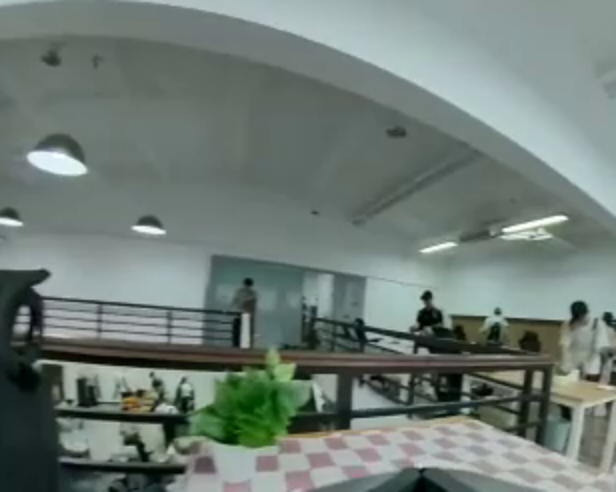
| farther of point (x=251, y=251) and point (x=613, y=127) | Point (x=251, y=251). |
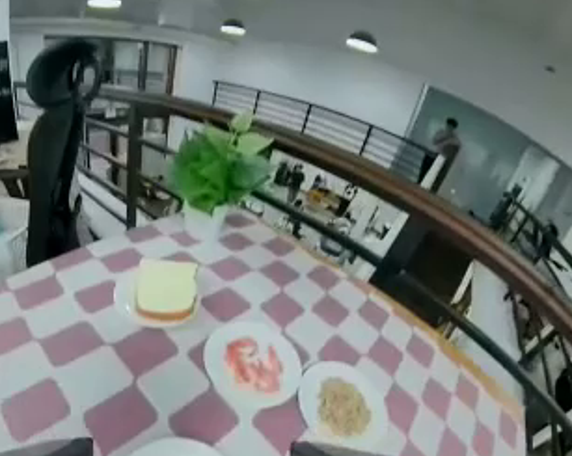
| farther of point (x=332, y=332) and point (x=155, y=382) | Point (x=332, y=332). |
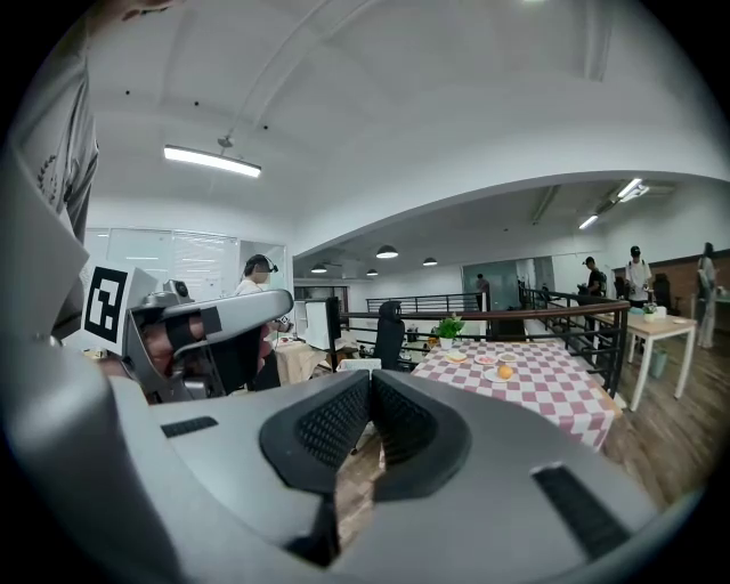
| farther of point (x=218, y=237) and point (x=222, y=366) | Point (x=218, y=237). |
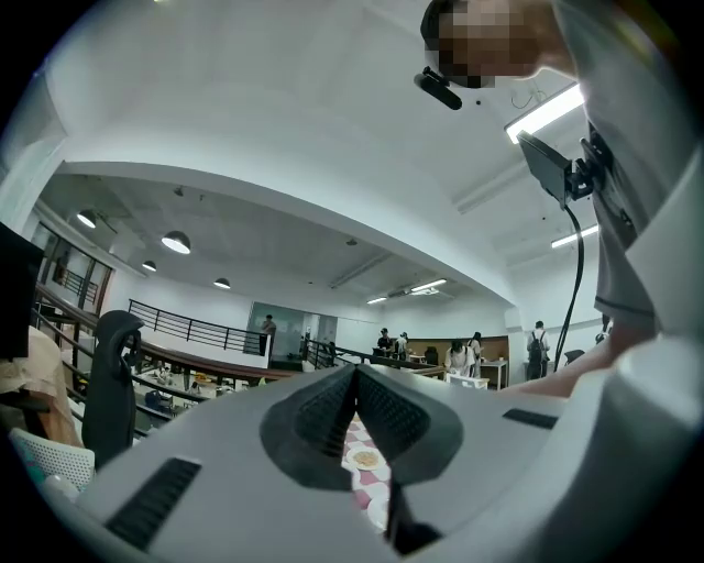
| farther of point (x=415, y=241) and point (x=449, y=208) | Point (x=449, y=208). |
